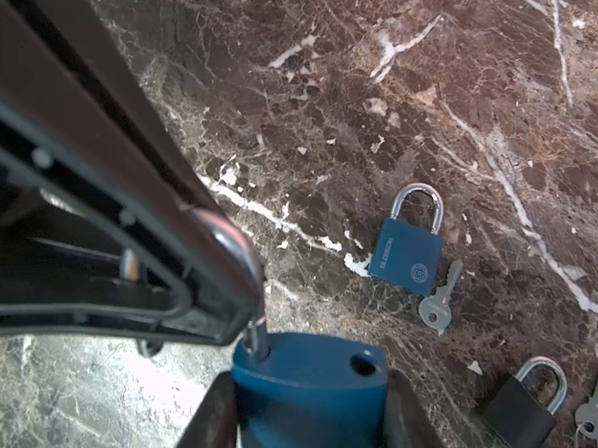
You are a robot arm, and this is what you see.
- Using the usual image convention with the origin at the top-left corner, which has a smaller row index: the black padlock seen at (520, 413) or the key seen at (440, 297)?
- The key
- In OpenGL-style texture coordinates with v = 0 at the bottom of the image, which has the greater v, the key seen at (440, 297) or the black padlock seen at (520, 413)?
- The key
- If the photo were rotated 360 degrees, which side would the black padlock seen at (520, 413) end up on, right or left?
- Right
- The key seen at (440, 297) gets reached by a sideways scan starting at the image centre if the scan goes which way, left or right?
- Right
